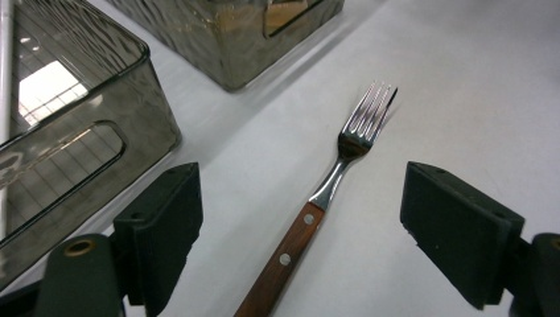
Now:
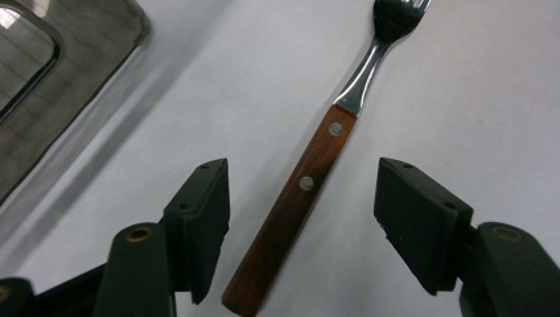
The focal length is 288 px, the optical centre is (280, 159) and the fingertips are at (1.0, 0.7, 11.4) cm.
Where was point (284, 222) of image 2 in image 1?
[265, 292]
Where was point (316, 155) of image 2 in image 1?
[293, 237]
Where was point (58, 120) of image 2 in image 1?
[100, 200]
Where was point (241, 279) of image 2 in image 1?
out of view
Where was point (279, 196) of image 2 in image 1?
[262, 270]
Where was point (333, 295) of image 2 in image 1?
out of view
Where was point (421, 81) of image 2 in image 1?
[374, 189]
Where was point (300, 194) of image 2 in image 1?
[279, 268]
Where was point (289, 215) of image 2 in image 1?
[270, 286]
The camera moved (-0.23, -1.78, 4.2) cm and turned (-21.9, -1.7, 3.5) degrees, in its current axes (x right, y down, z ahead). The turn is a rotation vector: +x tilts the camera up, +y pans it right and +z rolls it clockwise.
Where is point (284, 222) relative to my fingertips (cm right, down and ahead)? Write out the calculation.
In image 1: (265, 292)
Lens distortion: small
Corrected for the turn = (265, 292) rotated by (21.9, 1.7, -3.5) degrees = (279, 174)
Disparity in y = 174 - 222 = -48 px
Pixels from centre = 174 - 159 = 15 px
Depth = (focal length * move down - pixels from centre * move ahead) / disparity = (288 * (-1.78) - 15 * 4.2) / (-48) = (-512.64 - 63) / (-48) = -575.64 / (-48) = 12.0 cm
Right of the camera = (x - centre x) * depth / focal length = (284 - 280) * 12.0 / 288 = 0.2 cm
Down from the camera = (y - centre y) * depth / focal length = (222 - 159) * 12.0 / 288 = 2.6 cm
From the fingertips = (right, down, depth) - fingertips = (0.2, 2.6, 12.0) - (1.0, 0.7, 11.4) = (-0.8, 1.9, 0.6) cm
Would the fingertips close on that exact spot? no
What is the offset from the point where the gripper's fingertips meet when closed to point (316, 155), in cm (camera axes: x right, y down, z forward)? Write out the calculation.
In image 1: (293, 237)
Lens distortion: small
Corrected for the turn = (293, 237) rotated by (21.9, 1.7, -3.5) degrees = (302, 124)
Disparity in y = 124 - 155 = -31 px
Pixels from centre = 124 - 159 = -35 px
Depth = (focal length * move down - pixels from centre * move ahead) / disparity = (288 * (-1.78) - (-35) * 4.2) / (-31) = (-512.64 - (-147)) / (-31) = -365.64 / (-31) = 11.8 cm
Right of the camera = (x - centre x) * depth / focal length = (316 - 280) * 11.8 / 288 = 1.5 cm
Down from the camera = (y - centre y) * depth / focal length = (155 - 159) * 11.8 / 288 = -0.2 cm
From the fingertips = (right, down, depth) - fingertips = (1.5, -0.2, 11.8) - (1.0, 0.7, 11.4) = (0.5, -0.9, 0.4) cm
Would the fingertips close on that exact spot? maybe
